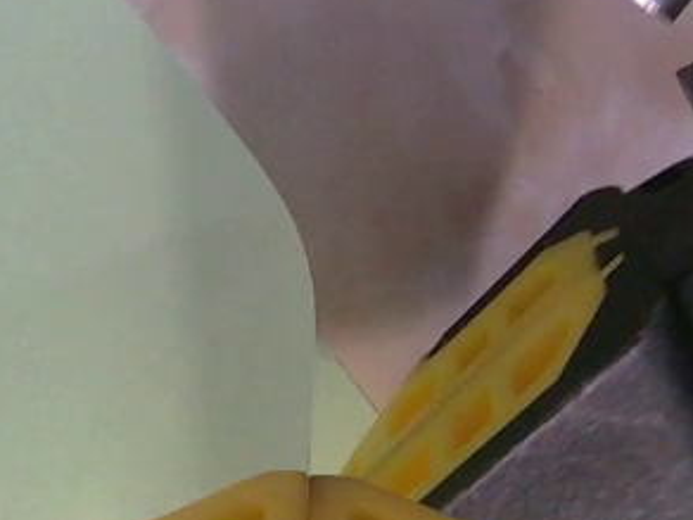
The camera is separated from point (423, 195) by 0.165 m.
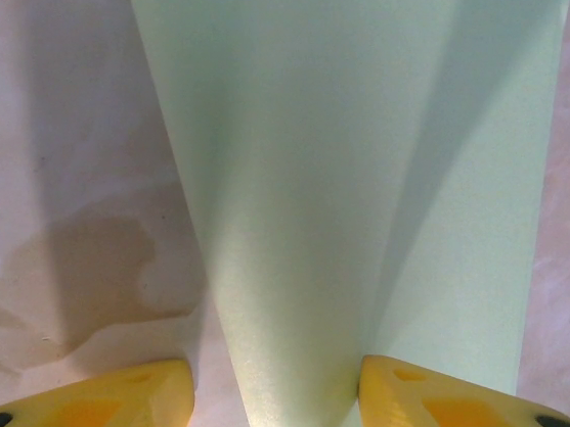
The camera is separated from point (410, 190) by 0.095 m.
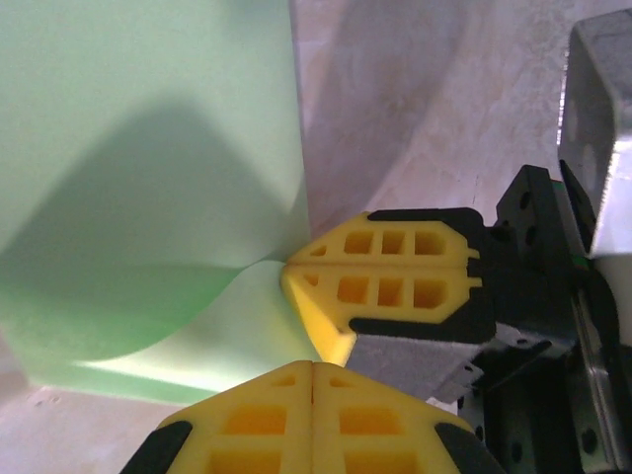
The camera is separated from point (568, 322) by 0.103 m.
